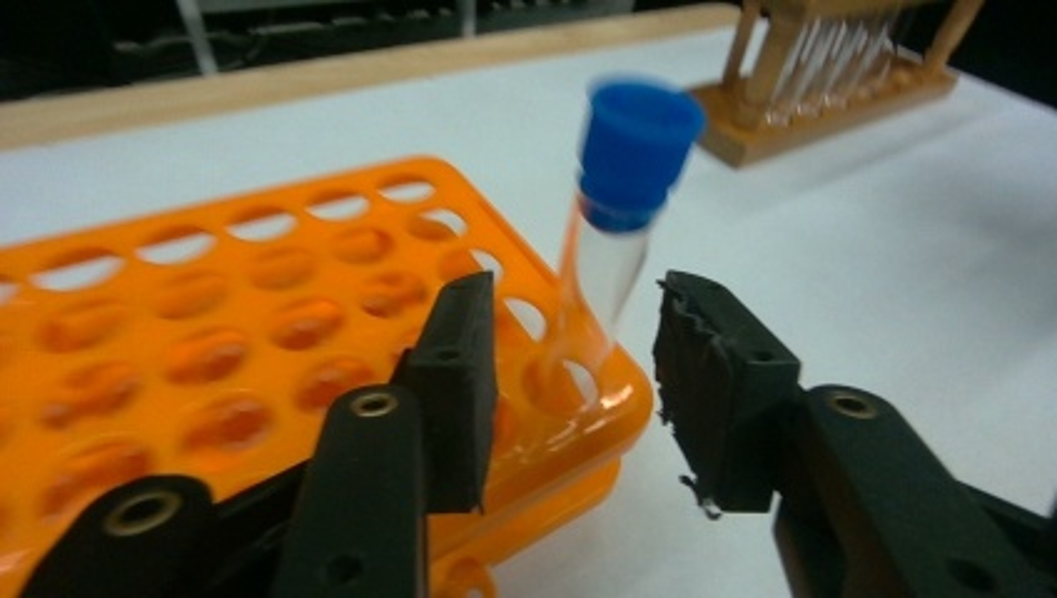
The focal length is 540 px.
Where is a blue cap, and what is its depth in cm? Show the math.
Position in the image: (646, 118)
Edge pixels: (626, 229), (653, 82)
Size in pixels = sqrt((653 - 626)^2 + (229 - 82)^2) = 149 px
Actual size ≈ 2.2 cm
Depth = focal length * actual size / size in pixels = 540 * 2.2 / 149 = 8.0 cm
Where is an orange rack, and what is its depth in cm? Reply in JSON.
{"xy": [200, 317], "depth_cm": 13.0}
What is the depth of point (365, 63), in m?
0.397
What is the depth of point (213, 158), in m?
0.260
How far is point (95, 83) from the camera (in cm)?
131.3
